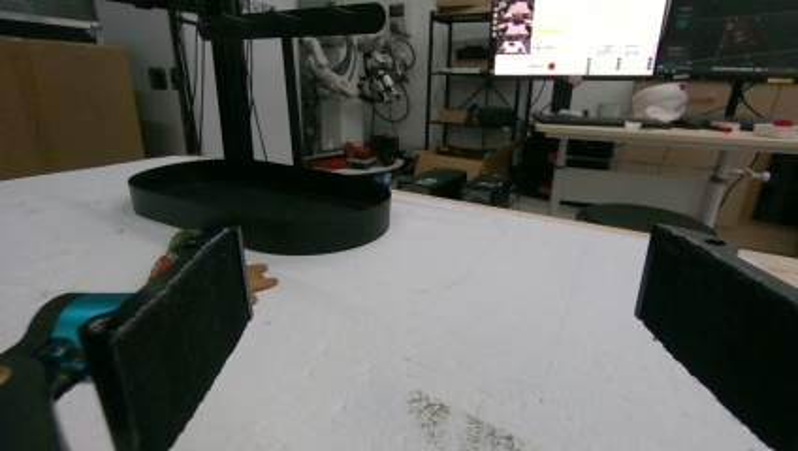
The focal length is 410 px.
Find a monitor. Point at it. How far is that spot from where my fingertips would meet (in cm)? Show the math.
Where the fingertips would meet: at (430, 256), depth ≈ 11.2 cm
Monitor: at (561, 38), depth ≈ 158.4 cm
Forward = object depth − fingertip depth = 158.4 − 11.2 = 147.2 cm
Right of the fingertips ≈ 63.2 cm
Down from the fingertips ≈ -74.4 cm
Distance = √(forward² + right² + down²) = √(147.2² + 63.2² + (-74.4)²) = 176.6 cm
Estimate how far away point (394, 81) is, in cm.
364.4
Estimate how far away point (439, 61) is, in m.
3.497
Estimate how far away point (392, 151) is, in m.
3.796
